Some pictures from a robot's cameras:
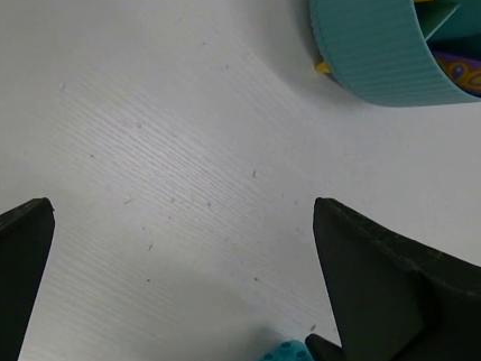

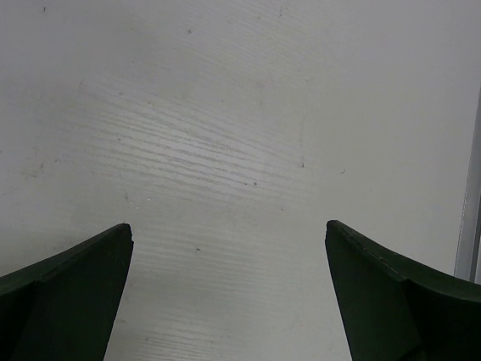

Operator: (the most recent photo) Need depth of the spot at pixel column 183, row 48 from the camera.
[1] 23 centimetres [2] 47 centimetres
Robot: 1
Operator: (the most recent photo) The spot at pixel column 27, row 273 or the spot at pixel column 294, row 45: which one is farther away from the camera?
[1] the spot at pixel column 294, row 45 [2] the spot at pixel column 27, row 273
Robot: 1
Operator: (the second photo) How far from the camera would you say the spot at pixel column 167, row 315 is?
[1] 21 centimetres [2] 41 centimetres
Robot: 1
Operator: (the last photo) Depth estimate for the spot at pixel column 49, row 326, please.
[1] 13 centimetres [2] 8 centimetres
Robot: 2
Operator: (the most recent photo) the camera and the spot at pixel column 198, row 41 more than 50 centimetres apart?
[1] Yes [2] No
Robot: 2
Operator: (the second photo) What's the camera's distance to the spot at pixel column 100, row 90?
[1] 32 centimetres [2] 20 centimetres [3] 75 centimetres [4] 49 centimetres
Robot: 2
